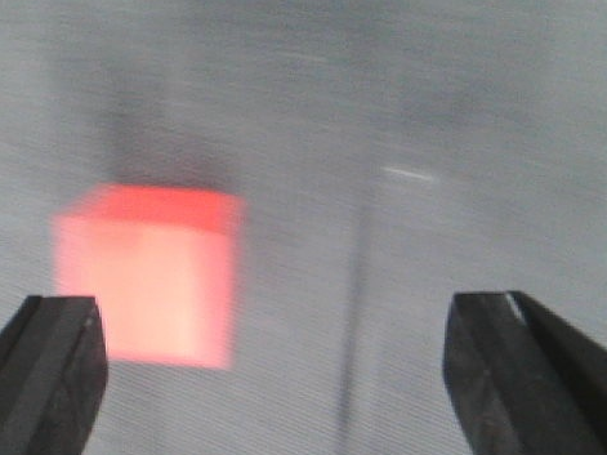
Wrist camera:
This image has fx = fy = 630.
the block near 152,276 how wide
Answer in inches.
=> The physical width of the block near 152,276 comes out to 2.1 in.
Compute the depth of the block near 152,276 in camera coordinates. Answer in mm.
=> The block near 152,276 is at a depth of 144 mm.
